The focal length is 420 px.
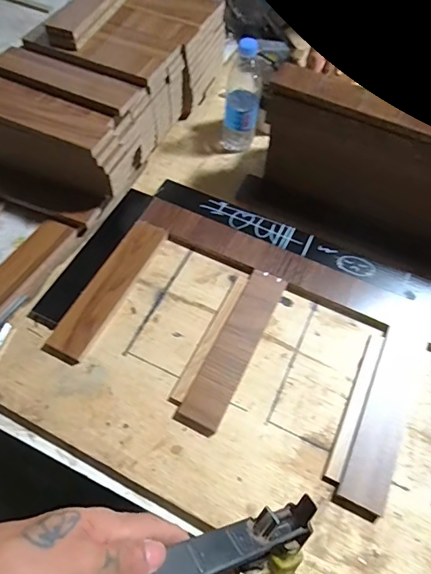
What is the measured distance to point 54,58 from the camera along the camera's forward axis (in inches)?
31.05

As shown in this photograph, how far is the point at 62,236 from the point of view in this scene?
2.466ft

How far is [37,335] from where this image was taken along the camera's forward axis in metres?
0.664

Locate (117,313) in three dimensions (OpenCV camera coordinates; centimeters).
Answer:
(-15.9, 4.3, 68.5)

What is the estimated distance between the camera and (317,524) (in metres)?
0.546

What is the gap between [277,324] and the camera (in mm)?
686

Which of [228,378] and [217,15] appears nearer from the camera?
[228,378]

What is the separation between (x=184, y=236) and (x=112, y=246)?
12.6 cm

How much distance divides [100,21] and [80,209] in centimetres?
37.5

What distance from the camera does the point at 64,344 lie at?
2.095 ft

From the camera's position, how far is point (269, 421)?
0.608 meters

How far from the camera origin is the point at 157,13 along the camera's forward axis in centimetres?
86.7

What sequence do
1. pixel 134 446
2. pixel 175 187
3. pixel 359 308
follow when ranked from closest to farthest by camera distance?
pixel 134 446
pixel 359 308
pixel 175 187

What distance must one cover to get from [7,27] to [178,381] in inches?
46.42

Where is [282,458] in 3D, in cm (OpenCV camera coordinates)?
(9.2, 23.5, 58.1)

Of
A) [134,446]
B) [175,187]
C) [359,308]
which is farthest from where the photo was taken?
[175,187]

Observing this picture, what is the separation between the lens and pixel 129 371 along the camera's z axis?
0.639m

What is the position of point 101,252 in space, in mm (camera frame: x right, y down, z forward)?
(-197, -60, 732)

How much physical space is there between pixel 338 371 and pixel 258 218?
0.309 meters

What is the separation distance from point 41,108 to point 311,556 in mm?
794

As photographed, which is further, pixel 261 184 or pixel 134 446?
pixel 261 184

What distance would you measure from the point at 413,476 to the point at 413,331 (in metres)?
0.213

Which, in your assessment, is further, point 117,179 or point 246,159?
point 246,159
